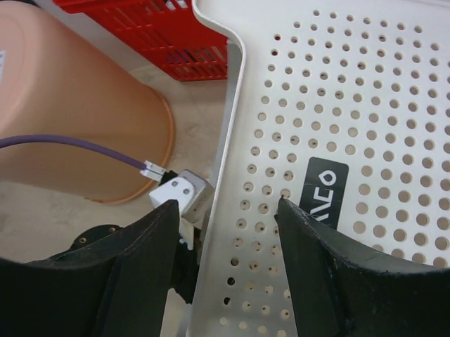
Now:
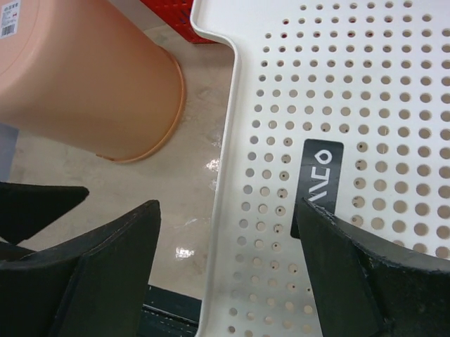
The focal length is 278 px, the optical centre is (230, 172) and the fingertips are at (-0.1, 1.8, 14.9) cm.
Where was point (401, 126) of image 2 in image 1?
[405, 153]
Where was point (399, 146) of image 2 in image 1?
[402, 173]
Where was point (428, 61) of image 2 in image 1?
[434, 90]
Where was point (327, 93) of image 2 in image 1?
[335, 110]
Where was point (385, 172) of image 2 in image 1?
[388, 199]
